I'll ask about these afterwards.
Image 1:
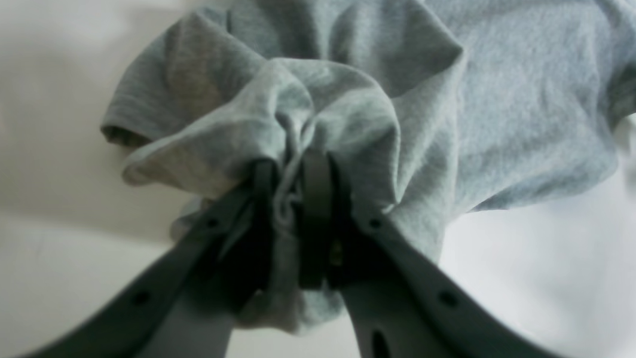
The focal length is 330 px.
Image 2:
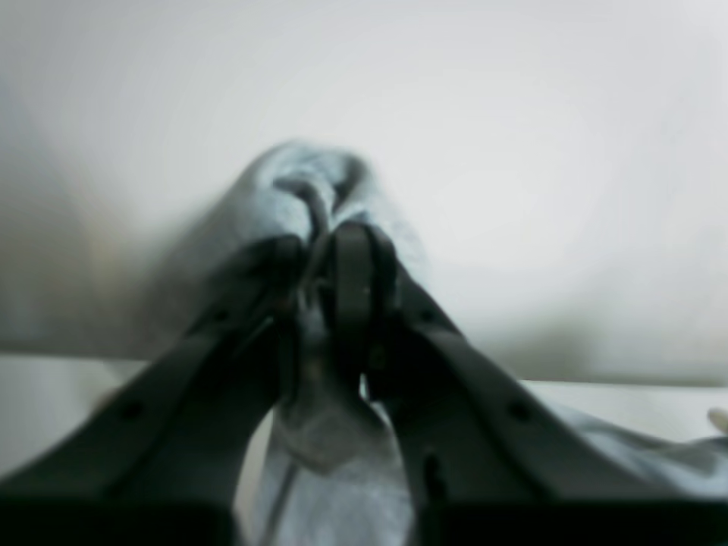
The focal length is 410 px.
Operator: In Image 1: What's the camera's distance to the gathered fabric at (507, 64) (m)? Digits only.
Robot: 0.236
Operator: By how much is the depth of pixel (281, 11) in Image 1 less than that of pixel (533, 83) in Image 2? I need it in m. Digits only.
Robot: 0.256
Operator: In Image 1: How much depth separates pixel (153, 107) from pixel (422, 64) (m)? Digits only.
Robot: 0.044
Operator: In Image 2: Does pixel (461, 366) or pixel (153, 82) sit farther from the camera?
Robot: pixel (153, 82)
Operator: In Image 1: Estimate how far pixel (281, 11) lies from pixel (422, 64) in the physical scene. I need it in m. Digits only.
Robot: 0.097
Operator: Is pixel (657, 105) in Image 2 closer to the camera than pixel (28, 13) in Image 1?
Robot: nope
